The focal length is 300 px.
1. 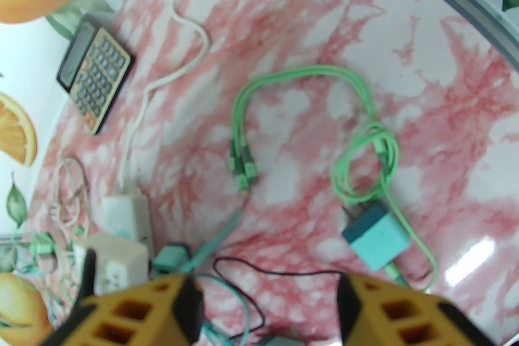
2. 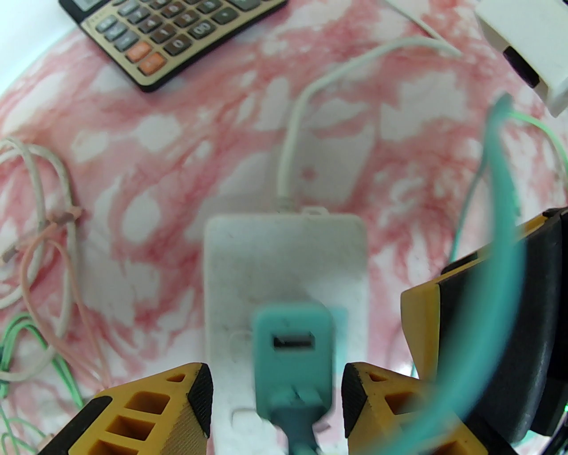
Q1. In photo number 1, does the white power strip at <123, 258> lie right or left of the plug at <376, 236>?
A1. left

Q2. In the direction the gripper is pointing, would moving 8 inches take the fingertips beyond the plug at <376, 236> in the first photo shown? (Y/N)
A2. Y

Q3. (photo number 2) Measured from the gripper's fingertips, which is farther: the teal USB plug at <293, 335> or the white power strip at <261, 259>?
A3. white power strip

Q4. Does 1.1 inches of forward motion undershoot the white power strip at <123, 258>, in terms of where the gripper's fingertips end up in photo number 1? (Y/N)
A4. Y

